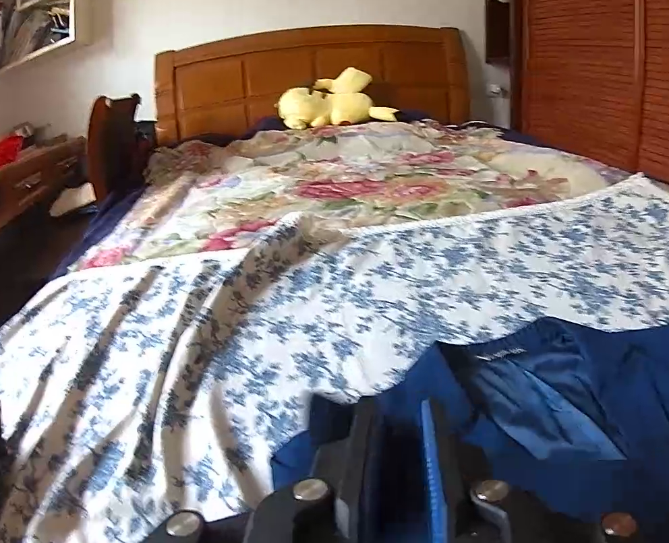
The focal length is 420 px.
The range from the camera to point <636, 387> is 0.287 metres.
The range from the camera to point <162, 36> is 1.615 metres.
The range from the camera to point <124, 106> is 1.214 metres.
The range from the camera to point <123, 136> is 1.261 metres.
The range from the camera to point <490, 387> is 0.330 metres.
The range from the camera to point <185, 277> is 0.620 metres.
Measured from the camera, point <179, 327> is 0.465 metres away.
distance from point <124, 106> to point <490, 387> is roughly 1.409 metres
